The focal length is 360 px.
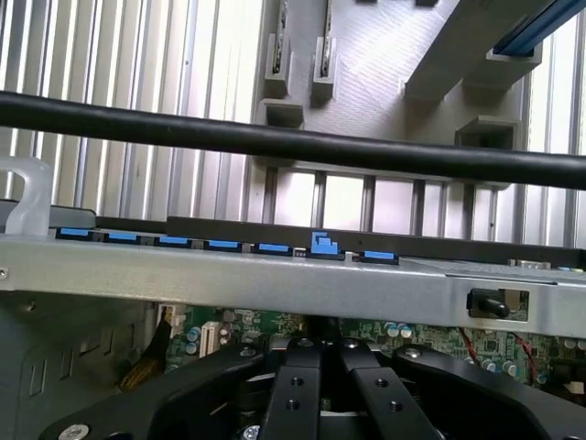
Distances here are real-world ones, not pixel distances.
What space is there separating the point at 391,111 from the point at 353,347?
221mm

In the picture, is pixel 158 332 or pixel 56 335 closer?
pixel 56 335

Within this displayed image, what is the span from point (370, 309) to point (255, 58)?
0.252 metres

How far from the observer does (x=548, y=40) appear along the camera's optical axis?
0.291 metres

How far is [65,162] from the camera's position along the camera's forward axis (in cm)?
29.8

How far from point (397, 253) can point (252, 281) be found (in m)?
0.178

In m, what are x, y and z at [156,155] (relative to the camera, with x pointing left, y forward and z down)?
(0.112, 0.296, -0.057)

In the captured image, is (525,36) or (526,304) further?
(525,36)

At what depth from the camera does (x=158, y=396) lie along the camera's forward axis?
0.084 metres

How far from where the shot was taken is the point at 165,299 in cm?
11.9

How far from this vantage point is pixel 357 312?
0.116m

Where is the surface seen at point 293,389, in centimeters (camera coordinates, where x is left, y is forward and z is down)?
(0.0, 8.6, 3.9)

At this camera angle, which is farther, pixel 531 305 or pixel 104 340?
pixel 104 340

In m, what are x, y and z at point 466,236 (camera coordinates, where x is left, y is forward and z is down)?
(-0.138, 0.285, 0.009)

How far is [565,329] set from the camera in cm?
11.4

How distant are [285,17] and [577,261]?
0.946 feet

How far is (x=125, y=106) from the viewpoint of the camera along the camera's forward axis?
0.298 m

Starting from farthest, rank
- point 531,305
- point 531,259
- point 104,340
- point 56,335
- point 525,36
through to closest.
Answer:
point 531,259
point 525,36
point 104,340
point 56,335
point 531,305

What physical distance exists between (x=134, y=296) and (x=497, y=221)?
27.4 centimetres

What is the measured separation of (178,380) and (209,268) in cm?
3.7

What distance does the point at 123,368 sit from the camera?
0.739 feet

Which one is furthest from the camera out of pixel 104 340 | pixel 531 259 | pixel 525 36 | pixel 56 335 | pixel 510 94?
pixel 510 94

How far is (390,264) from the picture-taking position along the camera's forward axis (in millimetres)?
134
